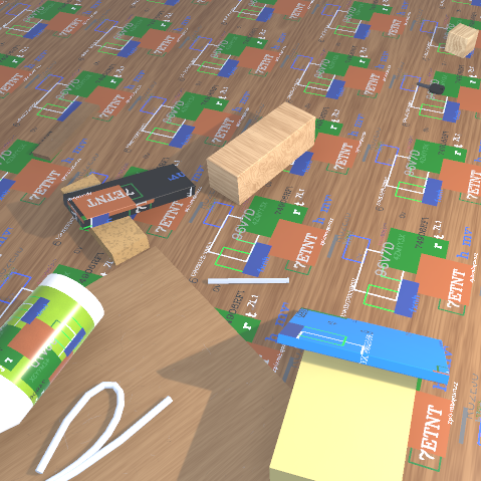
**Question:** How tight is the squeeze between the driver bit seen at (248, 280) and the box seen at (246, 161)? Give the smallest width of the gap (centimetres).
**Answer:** ~10.7 centimetres.

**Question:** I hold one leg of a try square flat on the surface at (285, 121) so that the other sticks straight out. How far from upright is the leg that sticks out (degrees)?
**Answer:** ~0 degrees.

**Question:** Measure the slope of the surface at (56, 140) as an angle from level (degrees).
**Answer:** ~1 degree.

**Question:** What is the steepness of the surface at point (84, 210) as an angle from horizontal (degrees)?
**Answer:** ~12 degrees.

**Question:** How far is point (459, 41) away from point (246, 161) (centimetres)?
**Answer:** ~41.5 centimetres.

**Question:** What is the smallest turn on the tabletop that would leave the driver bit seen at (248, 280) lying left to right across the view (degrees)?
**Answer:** ~2 degrees.

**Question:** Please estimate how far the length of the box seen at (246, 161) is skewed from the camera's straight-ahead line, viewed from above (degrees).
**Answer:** ~46 degrees.

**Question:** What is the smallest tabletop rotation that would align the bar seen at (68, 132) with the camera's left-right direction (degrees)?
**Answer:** ~66 degrees.

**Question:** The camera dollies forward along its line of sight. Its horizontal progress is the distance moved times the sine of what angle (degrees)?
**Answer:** ~41 degrees.

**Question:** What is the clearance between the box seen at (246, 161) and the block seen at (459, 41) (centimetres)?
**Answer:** ~29.9 centimetres.

